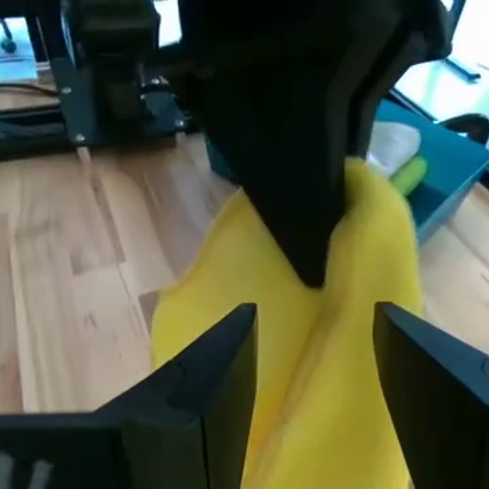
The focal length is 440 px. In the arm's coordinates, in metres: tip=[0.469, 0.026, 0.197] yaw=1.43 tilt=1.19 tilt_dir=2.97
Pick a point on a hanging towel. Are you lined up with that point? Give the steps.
Hanging towel: at (307, 306)
Going straight down, the gripper lands at: (309, 368)
Gap right in the image: about 0.001 m
Gap up in the image: about 0.022 m
Image right, in the arm's axes = (cos(yaw), sin(yaw)) = (cos(1.43), sin(1.43)) = (0.140, 0.990)
Image up, in the arm's axes = (-sin(yaw), cos(yaw)) = (-0.990, 0.140)
Move = gap right * image right + gap up * image up = 0.001 * (0.140, 0.990) + 0.022 * (-0.990, 0.140) = (-0.022, 0.004) m
New position = tip + move = (0.469, 0.026) + (-0.022, 0.004) = (0.447, 0.030) m
Distance to move = sqrt((-0.022)^2 + 0.004^2) = 0.022 m
Lined up (within 0.02 m)? 0.022 >= 0.02, so no
